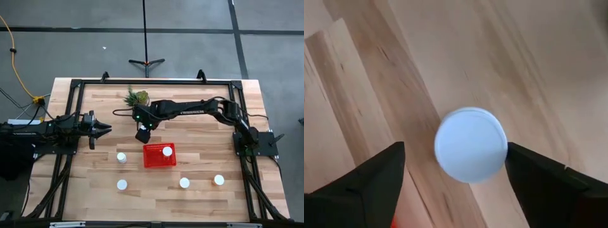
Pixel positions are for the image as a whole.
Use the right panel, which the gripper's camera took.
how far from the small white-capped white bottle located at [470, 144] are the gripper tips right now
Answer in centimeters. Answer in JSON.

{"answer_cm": 1.5}

